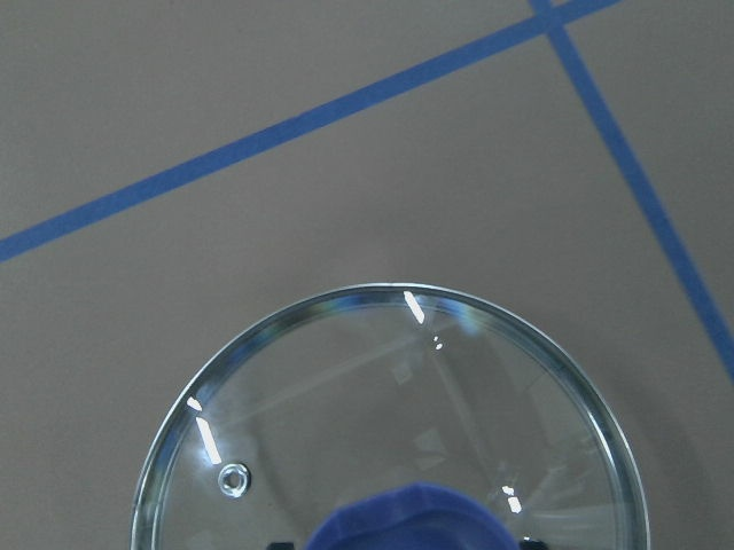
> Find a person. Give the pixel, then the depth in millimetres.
Not found.
> How much is the distance from the spot at pixel column 205, row 251 to the brown table seen at column 173, row 68, in millimetres? No need to be exact.
92mm.
